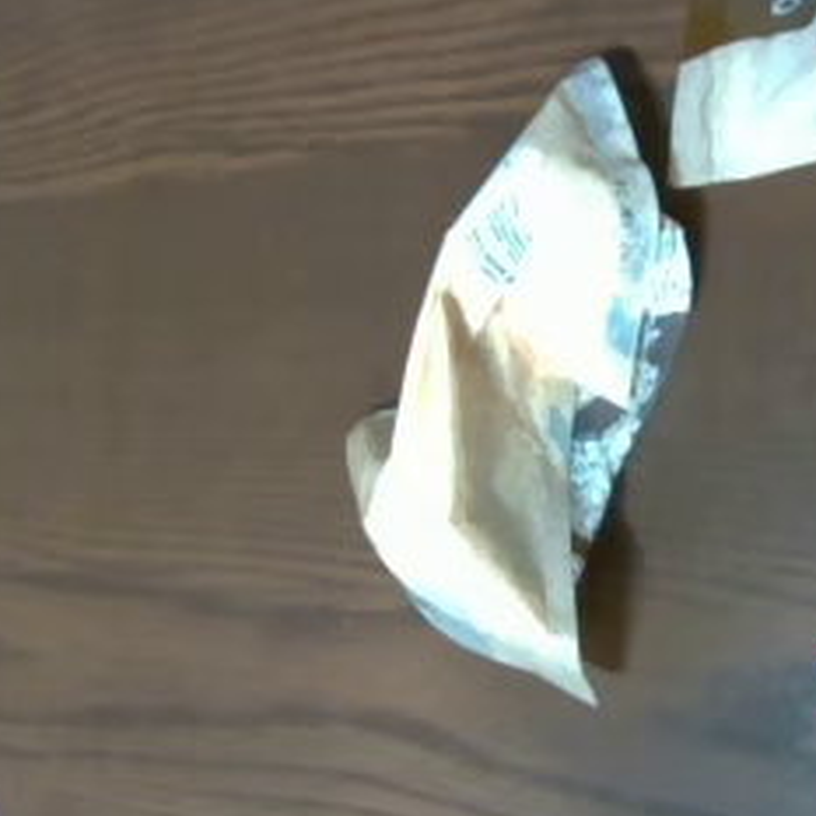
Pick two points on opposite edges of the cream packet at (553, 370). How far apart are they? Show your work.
True size ≈ 8.7 cm
Edge pixels: (416, 338), (654, 395)
Size in pixels = √((654 − 416)² + (395 − 338)²) = 245 px
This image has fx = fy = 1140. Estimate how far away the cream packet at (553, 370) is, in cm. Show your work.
Depth = focal length × true size ÷ size in pixels = 1140 × 8.7 ÷ 245 = 40.5 cm
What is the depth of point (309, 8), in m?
0.486
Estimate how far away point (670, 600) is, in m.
0.401
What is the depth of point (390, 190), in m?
0.463
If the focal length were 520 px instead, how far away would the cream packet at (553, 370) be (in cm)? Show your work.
Depth = focal length × true size ÷ size in pixels = 520 × 8.7 ÷ 245 = 18.5 cm
